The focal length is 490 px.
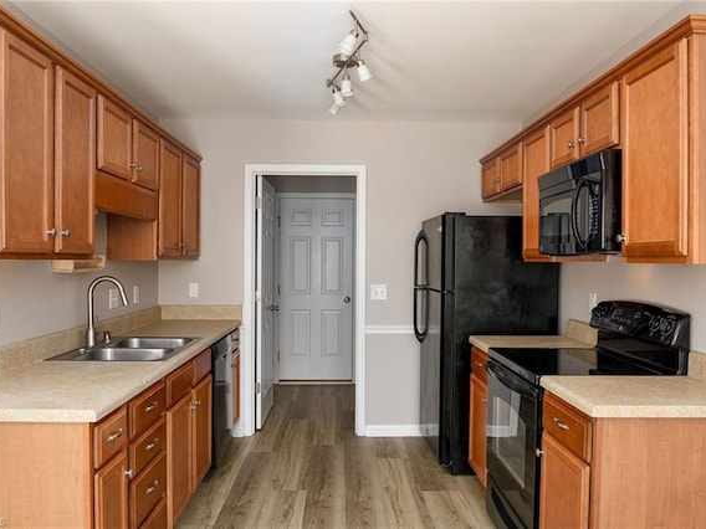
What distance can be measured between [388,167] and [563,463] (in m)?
2.47

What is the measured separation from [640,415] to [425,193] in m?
2.39

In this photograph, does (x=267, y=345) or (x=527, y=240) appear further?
(x=267, y=345)

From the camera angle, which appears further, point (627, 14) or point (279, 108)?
point (279, 108)

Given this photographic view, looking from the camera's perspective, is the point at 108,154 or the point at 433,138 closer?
the point at 108,154

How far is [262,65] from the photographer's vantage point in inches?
104

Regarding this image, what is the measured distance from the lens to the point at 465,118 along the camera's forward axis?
3633mm

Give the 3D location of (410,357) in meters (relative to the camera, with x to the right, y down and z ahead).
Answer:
(0.44, 0.71, 3.75)

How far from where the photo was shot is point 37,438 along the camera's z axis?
1533 millimetres

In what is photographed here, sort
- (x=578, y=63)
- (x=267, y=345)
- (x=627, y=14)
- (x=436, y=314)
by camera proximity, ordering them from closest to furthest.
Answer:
(x=627, y=14) → (x=578, y=63) → (x=436, y=314) → (x=267, y=345)

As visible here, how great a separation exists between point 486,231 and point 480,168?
3.00 feet

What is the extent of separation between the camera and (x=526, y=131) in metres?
2.79

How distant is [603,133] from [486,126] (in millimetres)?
1810

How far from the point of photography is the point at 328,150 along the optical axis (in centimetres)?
371

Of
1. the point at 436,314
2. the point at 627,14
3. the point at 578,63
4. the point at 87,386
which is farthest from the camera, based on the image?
the point at 436,314

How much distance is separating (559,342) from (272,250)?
107 inches

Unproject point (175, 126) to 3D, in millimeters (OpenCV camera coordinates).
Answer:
(-1350, -1056, 3706)

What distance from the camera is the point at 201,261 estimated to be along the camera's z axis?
3709mm

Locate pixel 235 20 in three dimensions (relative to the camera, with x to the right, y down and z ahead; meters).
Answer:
(-0.52, -1.08, 2.14)

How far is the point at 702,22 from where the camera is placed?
156cm

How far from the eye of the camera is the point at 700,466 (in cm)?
164

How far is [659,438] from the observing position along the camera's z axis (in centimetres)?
164

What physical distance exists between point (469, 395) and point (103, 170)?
2377 mm
